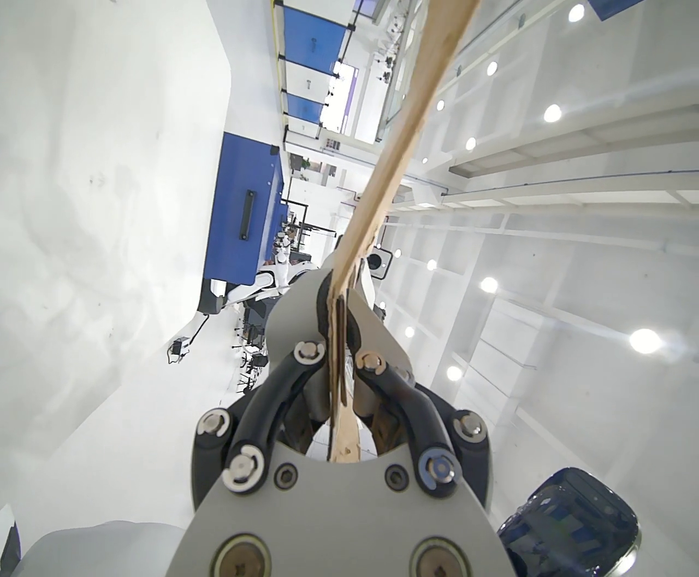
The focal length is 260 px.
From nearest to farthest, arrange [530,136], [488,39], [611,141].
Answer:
[611,141] < [530,136] < [488,39]

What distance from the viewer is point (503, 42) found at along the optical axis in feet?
11.76

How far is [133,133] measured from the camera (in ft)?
0.96

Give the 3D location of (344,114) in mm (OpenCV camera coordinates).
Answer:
(89, -3985, 5640)

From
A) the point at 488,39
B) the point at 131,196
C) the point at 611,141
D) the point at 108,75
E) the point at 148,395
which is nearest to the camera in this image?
the point at 108,75

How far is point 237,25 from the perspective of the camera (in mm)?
2188

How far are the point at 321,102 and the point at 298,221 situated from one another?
251.7 cm

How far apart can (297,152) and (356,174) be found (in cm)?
153.1

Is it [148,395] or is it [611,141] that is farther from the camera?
[611,141]

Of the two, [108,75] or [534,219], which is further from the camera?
[534,219]

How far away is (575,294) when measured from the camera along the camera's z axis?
2806 millimetres

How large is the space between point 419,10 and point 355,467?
6.81 m

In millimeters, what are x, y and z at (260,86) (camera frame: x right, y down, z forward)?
(-1094, -2868, 3461)

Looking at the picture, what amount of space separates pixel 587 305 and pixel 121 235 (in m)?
3.78

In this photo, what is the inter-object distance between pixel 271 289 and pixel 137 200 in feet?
7.59

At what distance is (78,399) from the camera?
282mm

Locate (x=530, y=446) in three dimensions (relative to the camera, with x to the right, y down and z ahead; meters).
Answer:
(2.367, 1.874, 3.102)

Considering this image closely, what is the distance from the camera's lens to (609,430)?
236.3 cm

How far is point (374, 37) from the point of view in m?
4.71

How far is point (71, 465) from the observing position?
1.32m

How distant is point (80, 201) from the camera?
0.779 feet

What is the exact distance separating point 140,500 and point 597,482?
3.44 metres

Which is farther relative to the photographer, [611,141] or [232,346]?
[232,346]
